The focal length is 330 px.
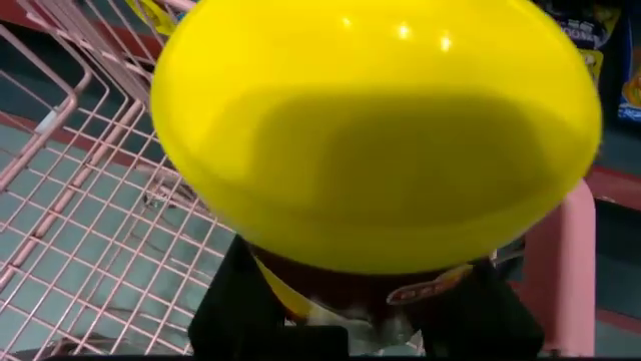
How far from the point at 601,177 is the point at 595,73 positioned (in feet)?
0.453

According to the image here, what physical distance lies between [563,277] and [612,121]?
0.396 meters

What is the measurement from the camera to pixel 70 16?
0.244 metres

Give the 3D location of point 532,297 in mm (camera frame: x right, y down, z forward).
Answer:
(88, 47, 136)

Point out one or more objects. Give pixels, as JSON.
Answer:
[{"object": "yellow lid", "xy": [376, 130]}]

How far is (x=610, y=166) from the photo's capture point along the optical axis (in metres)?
0.387

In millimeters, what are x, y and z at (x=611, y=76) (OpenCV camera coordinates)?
(373, -139, 421)

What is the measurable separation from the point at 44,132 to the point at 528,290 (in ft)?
1.327

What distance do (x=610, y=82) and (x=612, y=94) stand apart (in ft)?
0.065

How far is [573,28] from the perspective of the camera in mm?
454

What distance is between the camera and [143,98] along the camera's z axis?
12.95 inches

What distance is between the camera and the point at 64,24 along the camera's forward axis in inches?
10.16

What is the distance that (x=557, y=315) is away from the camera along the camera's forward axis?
0.123m

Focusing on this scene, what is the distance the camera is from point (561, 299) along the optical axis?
12.4cm

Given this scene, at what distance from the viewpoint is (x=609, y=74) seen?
42.4 centimetres
